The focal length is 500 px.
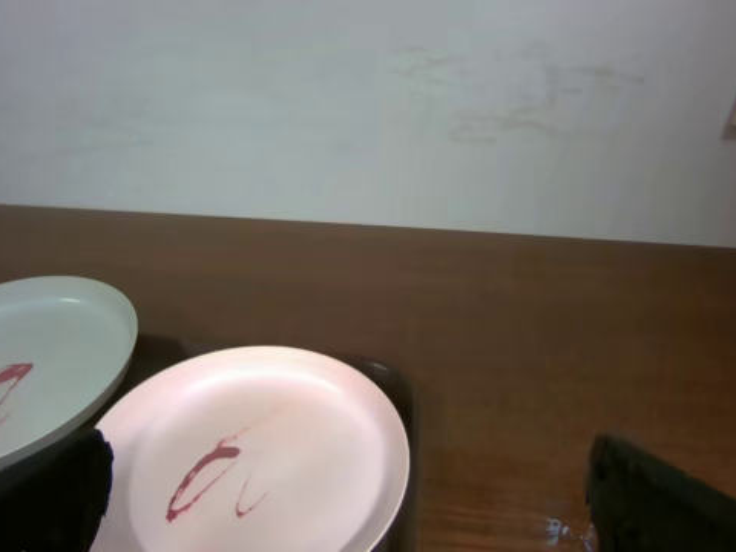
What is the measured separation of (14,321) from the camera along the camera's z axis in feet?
1.31

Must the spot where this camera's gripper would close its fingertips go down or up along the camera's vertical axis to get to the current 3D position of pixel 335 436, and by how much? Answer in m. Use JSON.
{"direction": "down", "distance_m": 0.068}

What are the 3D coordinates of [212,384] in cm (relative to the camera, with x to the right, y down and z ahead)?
(-11.0, 7.6, 34.5)

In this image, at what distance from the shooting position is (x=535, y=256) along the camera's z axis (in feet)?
1.85

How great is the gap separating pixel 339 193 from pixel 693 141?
39.7 cm

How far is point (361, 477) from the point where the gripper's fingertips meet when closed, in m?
0.21

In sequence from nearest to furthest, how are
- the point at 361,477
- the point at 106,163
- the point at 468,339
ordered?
1. the point at 361,477
2. the point at 468,339
3. the point at 106,163

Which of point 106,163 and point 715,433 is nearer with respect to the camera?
point 715,433

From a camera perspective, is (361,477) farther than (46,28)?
No

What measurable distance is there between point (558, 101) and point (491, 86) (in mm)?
75

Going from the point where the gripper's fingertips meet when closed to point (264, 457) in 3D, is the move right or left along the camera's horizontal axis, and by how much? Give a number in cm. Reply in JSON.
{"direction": "left", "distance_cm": 5.9}

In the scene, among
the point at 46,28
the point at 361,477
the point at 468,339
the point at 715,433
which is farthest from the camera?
the point at 46,28

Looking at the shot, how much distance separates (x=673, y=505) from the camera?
0.07m

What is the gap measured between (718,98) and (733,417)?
35.2 centimetres

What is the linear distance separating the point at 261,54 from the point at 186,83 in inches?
3.84

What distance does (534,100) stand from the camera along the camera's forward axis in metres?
0.55

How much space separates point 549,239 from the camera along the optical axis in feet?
1.99

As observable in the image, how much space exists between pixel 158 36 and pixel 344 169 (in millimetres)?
255

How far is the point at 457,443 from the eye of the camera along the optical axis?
322mm

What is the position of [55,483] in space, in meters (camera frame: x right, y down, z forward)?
(-0.050, 0.033, 0.077)

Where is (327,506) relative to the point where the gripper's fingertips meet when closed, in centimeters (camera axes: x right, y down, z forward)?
(-1.8, 9.3, 18.0)

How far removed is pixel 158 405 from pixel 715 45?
0.61 meters

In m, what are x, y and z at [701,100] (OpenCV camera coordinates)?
(0.348, -0.184, 0.531)

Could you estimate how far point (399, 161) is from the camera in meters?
0.59

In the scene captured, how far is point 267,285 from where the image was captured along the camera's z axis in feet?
1.61

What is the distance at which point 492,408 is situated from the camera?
35.2cm

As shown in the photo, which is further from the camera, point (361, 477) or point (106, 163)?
point (106, 163)
